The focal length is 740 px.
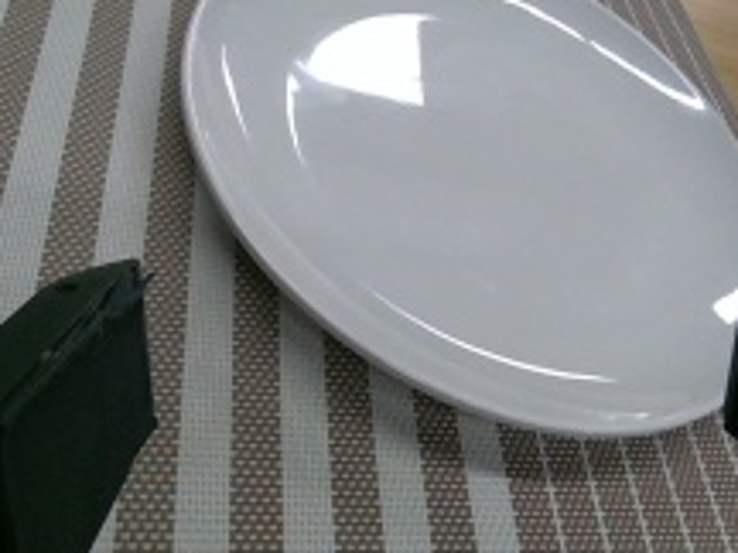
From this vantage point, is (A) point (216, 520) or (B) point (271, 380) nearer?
(A) point (216, 520)

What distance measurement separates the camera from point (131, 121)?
0.664 ft

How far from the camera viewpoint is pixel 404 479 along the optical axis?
0.17m

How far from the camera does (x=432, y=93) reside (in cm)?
25.2

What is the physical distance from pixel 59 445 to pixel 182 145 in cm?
14.5

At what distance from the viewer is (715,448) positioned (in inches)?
8.32

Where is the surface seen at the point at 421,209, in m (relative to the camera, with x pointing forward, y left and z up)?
(0.222, -0.016, 0.020)

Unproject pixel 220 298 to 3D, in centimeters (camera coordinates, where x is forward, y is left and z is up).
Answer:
(18.2, 3.6, -0.5)

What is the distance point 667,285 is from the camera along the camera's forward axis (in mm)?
232

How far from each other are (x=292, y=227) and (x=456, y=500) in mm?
81

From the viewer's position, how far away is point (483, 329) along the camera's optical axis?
203 millimetres

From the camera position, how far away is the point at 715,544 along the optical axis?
19.3 cm

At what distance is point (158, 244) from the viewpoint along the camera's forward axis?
0.606 feet

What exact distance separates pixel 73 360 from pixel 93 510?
0.055ft

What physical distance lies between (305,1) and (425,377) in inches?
5.76

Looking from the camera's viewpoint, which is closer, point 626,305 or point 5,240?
point 5,240

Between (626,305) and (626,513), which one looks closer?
(626,513)

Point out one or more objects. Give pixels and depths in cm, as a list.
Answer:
- mat [257, 394]: 17.2 cm
